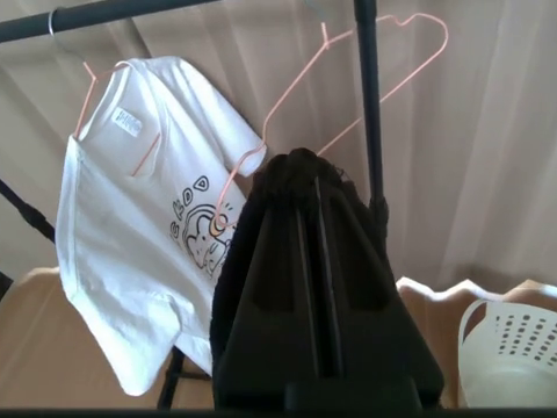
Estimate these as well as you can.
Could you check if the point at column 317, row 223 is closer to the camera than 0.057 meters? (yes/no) no
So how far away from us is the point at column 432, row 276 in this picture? 1.27 meters
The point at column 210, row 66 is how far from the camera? 0.76 meters
